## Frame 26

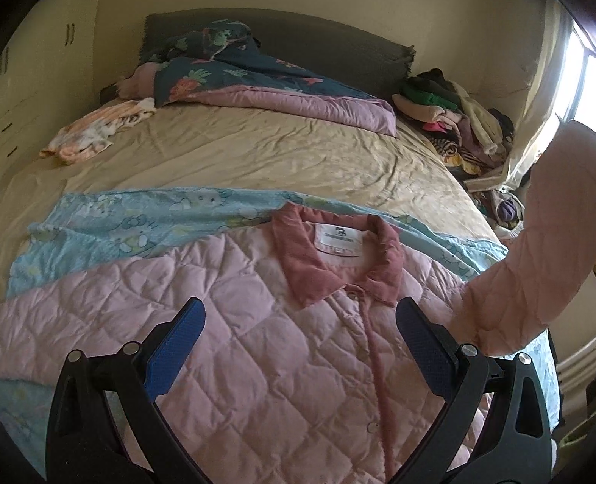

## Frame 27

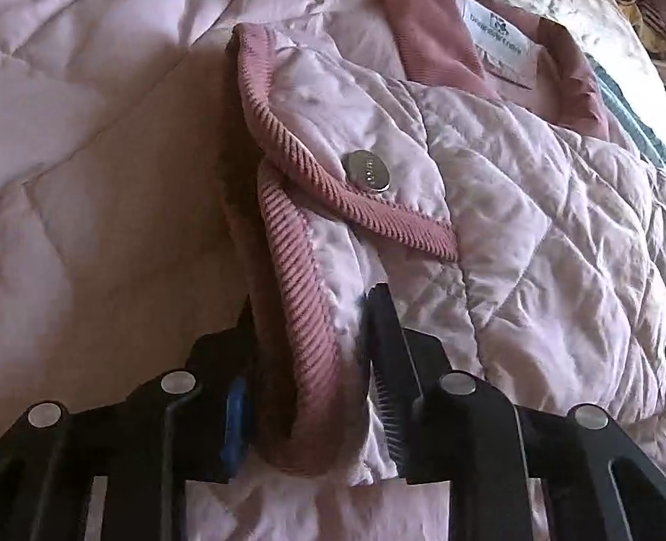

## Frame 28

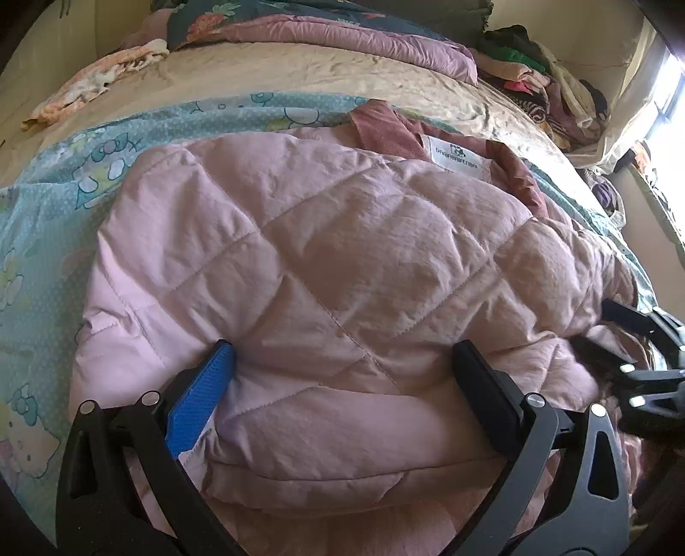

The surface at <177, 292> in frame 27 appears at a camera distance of 120 millimetres.
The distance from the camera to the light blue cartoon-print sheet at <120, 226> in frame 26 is 339 millimetres.
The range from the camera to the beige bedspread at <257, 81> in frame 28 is 337 millimetres.
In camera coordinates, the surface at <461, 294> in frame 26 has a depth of 364 millimetres.
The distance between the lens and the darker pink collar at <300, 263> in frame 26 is 338 millimetres.
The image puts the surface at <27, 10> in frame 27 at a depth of 117 millimetres.
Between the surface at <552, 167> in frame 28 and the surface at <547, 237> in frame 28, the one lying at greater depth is the surface at <552, 167> in frame 28.
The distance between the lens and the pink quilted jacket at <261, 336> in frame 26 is 266 millimetres.
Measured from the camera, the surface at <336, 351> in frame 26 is 271 millimetres away.
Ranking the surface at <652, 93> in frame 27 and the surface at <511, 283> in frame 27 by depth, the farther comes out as the surface at <652, 93> in frame 27.
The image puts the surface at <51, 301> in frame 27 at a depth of 101 millimetres.
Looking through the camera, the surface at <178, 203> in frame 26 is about 402 millimetres away.
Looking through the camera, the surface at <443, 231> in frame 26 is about 556 millimetres away.
